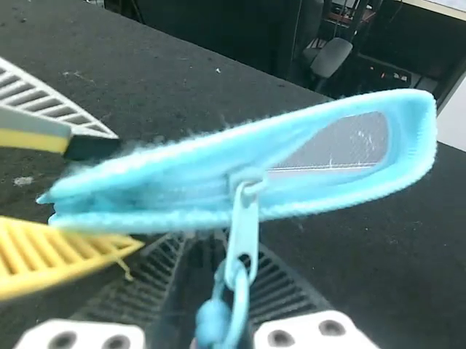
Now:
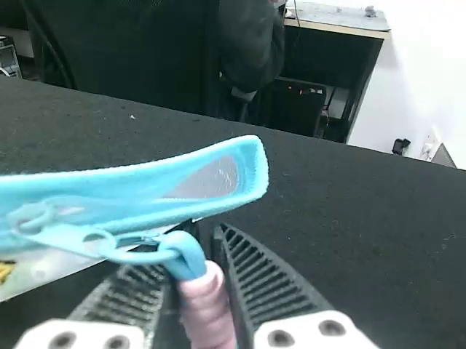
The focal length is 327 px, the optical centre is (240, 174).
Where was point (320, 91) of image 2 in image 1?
[404, 78]
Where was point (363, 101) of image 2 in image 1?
[451, 97]
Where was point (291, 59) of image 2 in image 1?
[381, 37]
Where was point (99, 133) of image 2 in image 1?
[185, 82]
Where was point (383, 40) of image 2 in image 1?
out of view
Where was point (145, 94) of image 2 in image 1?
[228, 49]
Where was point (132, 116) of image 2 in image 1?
[217, 70]
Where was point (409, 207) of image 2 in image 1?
out of view
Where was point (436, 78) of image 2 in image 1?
out of view
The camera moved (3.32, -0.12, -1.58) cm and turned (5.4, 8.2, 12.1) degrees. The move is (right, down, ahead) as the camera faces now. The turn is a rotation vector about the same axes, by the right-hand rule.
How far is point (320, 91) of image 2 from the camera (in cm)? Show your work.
Same point in image 1: (404, 78)
Lens distortion: small
With the camera's turn undone = (404, 78) rotated by (-5.4, -8.2, -12.1) degrees = (328, 90)
Disparity in x = 328 - 320 = 8 px, too small to triangulate
Depth by eye ≈ 159.4 cm
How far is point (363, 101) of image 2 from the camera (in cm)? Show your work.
Same point in image 1: (451, 97)
Lens distortion: small
With the camera's turn undone = (451, 97) rotated by (-5.4, -8.2, -12.1) degrees = (371, 99)
Disparity in x = 371 - 363 = 8 px, too small to triangulate
Depth by eye ≈ 164.9 cm
